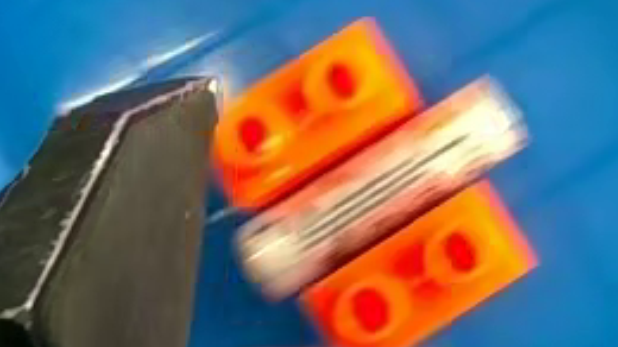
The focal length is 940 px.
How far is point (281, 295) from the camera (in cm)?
15.2
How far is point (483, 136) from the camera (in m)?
0.143
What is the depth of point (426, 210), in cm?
14.3
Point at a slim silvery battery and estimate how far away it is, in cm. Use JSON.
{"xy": [383, 191], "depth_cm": 14.2}
